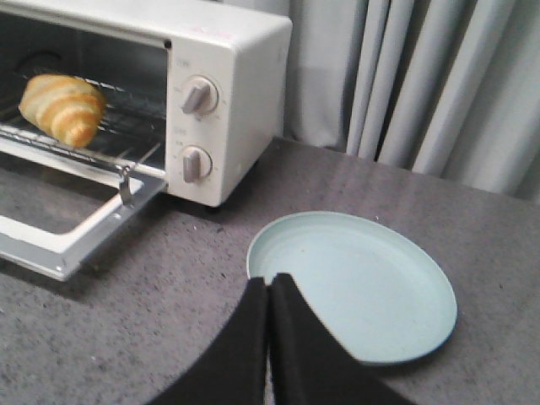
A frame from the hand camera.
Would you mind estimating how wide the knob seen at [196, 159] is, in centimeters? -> 2.9cm
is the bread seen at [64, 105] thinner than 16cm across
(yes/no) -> yes
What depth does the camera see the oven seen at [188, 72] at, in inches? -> 15.7in
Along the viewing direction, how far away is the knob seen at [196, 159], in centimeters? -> 43.3cm
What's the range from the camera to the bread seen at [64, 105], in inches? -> 17.1in
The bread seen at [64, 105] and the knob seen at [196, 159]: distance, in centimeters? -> 14.7cm
